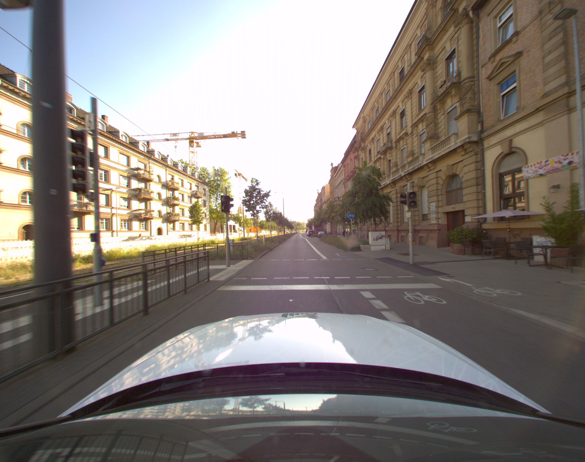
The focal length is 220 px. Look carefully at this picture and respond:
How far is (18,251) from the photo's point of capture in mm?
11200

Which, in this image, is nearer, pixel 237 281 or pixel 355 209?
pixel 237 281

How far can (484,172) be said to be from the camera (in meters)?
11.9

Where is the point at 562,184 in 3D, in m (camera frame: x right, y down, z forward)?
(10.10, -1.69, 8.30)

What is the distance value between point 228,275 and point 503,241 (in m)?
13.0

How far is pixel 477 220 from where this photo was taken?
12.3m

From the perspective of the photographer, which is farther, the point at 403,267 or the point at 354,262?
the point at 354,262

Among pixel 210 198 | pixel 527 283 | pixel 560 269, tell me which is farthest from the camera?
pixel 210 198

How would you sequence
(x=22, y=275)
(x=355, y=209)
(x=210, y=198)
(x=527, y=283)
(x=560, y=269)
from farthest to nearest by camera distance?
1. (x=210, y=198)
2. (x=355, y=209)
3. (x=22, y=275)
4. (x=560, y=269)
5. (x=527, y=283)

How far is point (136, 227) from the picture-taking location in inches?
1340

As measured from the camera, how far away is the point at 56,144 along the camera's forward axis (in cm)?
276

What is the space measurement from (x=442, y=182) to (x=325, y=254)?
9.69 metres

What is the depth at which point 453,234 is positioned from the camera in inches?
468

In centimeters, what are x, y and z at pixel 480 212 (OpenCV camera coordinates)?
(1027, -95, 1222)

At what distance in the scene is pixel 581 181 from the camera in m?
7.80

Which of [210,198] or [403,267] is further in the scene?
[210,198]

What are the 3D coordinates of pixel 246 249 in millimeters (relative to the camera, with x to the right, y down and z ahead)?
(-3256, 1271, 14195)

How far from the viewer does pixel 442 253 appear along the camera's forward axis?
1276 cm

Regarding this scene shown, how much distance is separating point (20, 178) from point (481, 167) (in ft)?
119

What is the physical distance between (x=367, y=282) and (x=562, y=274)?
5805 millimetres

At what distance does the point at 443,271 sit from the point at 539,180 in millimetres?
6203

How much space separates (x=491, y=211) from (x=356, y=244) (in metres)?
8.69

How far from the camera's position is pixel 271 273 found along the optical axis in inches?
323
